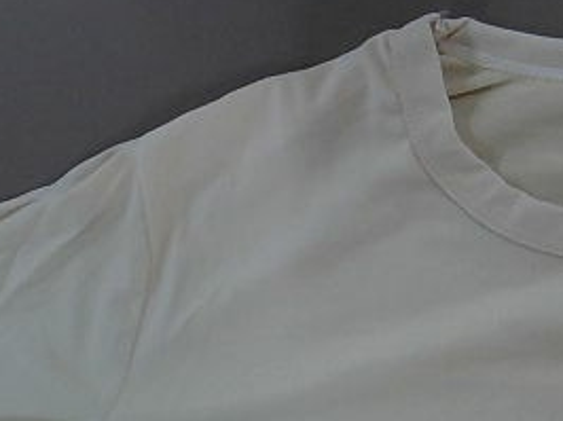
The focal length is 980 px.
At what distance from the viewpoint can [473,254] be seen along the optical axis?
1.199 ft

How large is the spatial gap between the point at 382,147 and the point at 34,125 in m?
0.165

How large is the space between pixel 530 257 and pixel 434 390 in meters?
0.061

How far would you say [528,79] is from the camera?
36.0 cm

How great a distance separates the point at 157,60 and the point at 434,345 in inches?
6.63

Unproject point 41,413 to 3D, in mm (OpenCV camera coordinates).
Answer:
(-106, 90, 434)

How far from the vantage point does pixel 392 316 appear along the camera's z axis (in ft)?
1.233

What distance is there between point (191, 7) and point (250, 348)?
14.6 cm

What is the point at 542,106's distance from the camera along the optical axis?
14.10 inches

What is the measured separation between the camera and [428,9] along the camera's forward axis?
37.7cm

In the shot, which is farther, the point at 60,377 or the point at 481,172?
the point at 60,377

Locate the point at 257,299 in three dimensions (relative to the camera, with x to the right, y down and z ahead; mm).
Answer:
(-10, 36, 398)

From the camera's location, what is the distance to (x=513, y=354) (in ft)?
1.173

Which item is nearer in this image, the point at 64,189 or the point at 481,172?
the point at 481,172

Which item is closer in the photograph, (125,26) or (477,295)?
(477,295)

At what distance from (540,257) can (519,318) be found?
0.077 ft

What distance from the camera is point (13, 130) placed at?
0.448 meters

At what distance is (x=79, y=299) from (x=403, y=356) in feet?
0.482

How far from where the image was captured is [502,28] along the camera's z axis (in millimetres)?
365

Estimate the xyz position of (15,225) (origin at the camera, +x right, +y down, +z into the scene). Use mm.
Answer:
(-120, 7, 443)

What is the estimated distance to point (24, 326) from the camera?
440 mm
